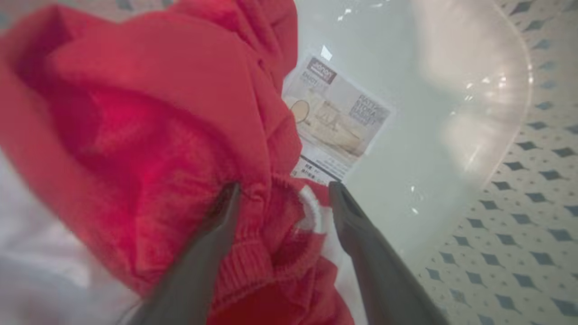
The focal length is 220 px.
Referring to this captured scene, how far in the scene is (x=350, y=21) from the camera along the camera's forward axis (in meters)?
0.15

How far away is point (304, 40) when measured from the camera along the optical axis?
5.80 inches

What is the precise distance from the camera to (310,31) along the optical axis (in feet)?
0.48

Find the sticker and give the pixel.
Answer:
(338, 118)

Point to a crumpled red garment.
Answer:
(149, 136)
